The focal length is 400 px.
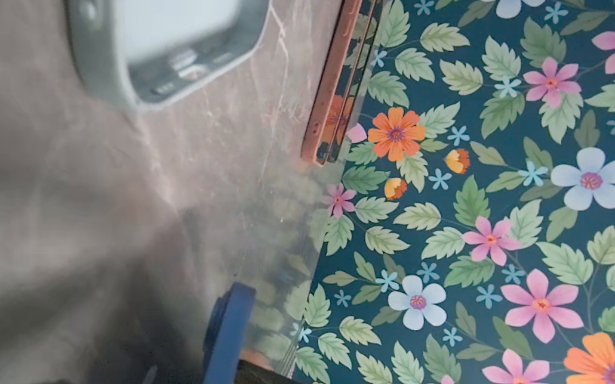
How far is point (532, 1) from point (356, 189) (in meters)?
0.373

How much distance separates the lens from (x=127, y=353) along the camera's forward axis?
109mm

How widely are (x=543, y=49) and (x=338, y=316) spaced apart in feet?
1.717

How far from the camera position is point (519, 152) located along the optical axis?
0.771 m

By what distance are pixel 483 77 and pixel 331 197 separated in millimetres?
335

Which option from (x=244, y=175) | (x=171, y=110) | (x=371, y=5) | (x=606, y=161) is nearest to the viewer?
(x=171, y=110)

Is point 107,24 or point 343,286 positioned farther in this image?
point 343,286

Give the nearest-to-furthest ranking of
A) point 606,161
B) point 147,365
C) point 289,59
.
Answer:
point 147,365, point 289,59, point 606,161

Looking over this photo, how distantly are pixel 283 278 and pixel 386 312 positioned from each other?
0.469 m

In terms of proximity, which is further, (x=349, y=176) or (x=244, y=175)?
(x=349, y=176)

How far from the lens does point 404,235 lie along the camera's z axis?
0.799 metres

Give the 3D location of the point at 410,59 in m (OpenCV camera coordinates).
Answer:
(0.166, -0.216, 0.787)

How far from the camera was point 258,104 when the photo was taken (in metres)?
0.167

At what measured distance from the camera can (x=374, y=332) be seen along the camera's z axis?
0.810 meters

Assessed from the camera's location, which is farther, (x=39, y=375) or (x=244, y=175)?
(x=244, y=175)

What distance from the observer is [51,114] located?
0.057 meters

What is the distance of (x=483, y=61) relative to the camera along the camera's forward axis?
2.535 feet

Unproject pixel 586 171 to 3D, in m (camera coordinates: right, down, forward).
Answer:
(0.392, -0.030, 0.759)

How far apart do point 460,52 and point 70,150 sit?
2.606 ft

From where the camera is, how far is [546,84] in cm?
76.2

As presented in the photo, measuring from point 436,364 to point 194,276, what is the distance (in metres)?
0.737

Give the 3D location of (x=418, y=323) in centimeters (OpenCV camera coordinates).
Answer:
(17.9, 21.6, 79.9)

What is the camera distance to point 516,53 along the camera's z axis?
30.19 inches
